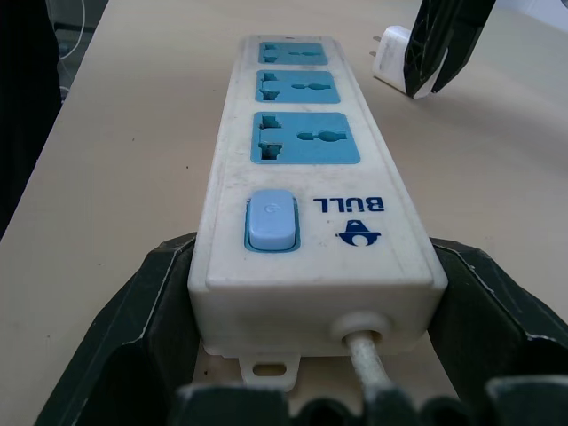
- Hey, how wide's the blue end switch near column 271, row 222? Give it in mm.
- roughly 10 millimeters
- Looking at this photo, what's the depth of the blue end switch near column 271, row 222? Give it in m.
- 0.077 meters from the camera.
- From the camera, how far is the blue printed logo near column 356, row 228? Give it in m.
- The camera is 0.081 meters from the blue printed logo near column 356, row 228.
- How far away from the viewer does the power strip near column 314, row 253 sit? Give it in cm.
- The power strip near column 314, row 253 sits about 7.5 centimeters away.
